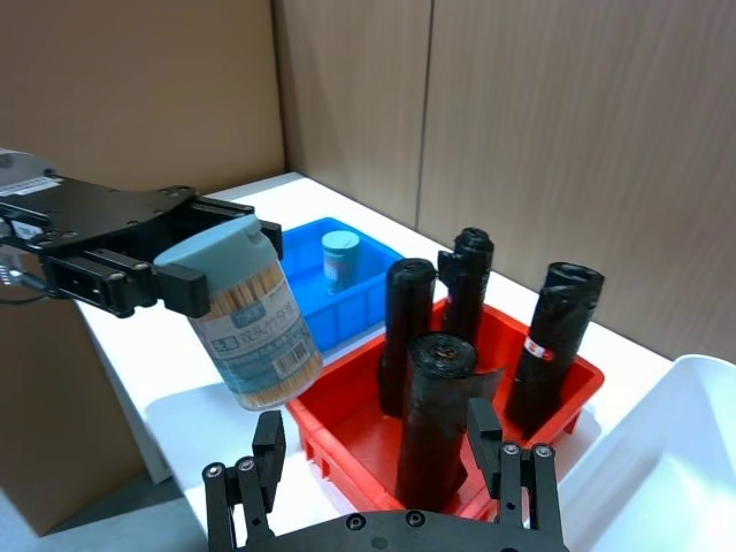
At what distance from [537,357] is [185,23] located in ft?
2.512

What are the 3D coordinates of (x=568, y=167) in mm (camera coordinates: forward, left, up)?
(540, -243, 131)

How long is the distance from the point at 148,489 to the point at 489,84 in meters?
1.095

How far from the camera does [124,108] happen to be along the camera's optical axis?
748mm

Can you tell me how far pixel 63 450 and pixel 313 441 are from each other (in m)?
0.813

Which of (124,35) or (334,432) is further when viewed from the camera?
(124,35)

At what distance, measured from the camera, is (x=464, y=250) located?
1.424 feet

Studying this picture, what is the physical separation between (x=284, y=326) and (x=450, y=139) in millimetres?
531

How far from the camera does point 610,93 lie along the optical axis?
477 mm

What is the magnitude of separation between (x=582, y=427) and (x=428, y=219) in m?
0.404

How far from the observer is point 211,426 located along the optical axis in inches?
17.41

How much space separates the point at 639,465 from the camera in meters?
0.395

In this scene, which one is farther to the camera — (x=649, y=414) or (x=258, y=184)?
(x=258, y=184)

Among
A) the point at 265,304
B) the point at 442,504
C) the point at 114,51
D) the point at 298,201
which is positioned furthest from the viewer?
the point at 298,201

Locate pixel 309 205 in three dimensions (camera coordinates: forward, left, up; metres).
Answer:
(0.868, 0.107, 0.137)

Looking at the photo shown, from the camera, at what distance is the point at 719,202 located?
1.433ft

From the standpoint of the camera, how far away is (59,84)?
67.4 cm

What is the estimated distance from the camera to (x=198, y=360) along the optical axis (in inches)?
20.29

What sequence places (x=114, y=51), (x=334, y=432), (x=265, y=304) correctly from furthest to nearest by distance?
(x=114, y=51) > (x=334, y=432) > (x=265, y=304)

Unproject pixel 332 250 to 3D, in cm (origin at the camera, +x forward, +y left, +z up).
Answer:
(56.9, 4.1, 3.3)

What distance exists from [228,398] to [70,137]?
535mm

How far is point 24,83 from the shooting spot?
64.6cm

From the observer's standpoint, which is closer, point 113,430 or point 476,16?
point 476,16
